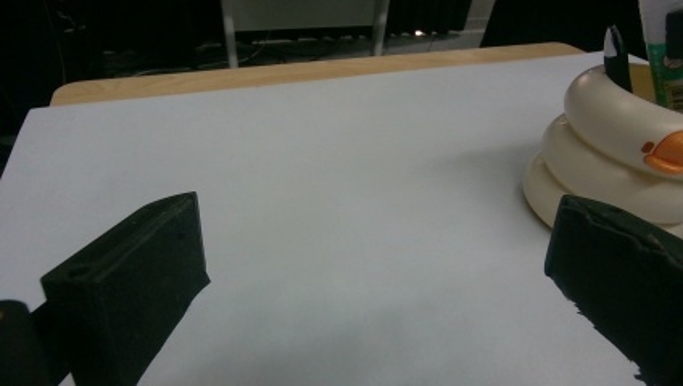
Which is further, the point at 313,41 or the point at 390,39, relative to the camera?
the point at 390,39

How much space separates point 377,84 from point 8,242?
34.4cm

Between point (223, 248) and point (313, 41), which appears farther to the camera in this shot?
point (313, 41)

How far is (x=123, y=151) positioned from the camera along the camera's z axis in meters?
0.273

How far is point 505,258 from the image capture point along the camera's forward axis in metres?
0.225

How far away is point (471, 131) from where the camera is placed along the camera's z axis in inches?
13.42

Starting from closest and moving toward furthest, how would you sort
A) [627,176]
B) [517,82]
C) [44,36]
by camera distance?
[627,176], [517,82], [44,36]

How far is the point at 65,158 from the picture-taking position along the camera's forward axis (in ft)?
0.855

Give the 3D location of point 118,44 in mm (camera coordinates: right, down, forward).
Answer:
(-1046, -701, 1624)

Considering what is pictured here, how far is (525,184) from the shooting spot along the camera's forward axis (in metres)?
0.262

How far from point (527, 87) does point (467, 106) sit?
0.380 ft

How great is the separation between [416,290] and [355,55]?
6.790 ft

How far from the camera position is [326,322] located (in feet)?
0.599

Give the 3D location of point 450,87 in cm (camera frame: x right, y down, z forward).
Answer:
(12.7, -12.5, 41.0)

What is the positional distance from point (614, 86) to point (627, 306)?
189mm

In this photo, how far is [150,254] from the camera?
0.211 feet

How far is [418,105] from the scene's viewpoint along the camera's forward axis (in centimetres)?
37.1
